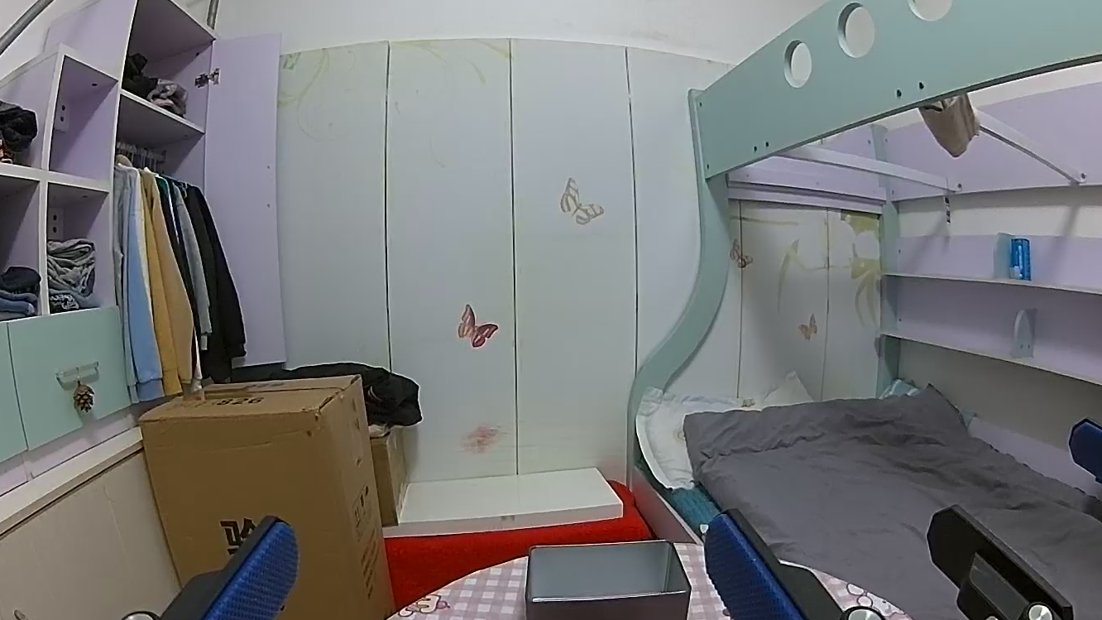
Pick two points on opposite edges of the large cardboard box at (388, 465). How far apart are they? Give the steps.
True size ≈ 26.3 cm
Edges: (385, 428), (394, 524)
Size in the image = √((394 − 385)² + (524 − 428)²) = 96 px
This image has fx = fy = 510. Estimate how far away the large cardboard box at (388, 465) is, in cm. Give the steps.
Depth = focal length × true size ÷ size in the image = 510 × 26.3 ÷ 96 = 139.7 cm
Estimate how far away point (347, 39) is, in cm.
138.4
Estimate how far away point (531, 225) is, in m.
1.532
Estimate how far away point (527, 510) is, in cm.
138.0
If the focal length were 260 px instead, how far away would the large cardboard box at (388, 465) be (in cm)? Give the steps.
Depth = focal length × true size ÷ size in the image = 260 × 26.3 ÷ 96 = 71.2 cm
